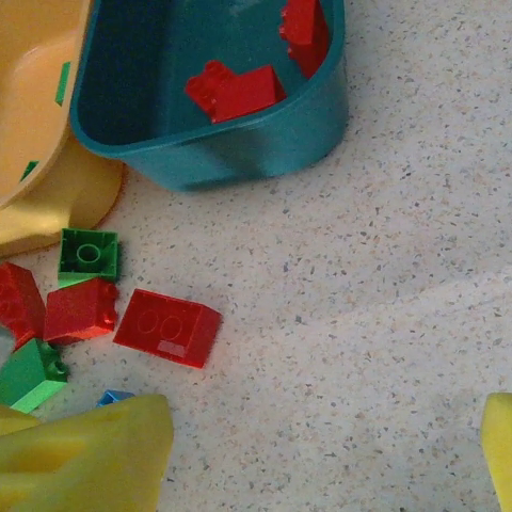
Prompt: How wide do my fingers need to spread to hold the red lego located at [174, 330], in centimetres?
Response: 3.1 centimetres

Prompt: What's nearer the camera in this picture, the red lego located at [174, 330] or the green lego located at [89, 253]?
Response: the red lego

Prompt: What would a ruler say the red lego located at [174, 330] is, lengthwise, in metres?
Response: 0.052 metres

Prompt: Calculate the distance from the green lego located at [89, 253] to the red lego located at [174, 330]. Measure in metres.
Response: 0.093 metres

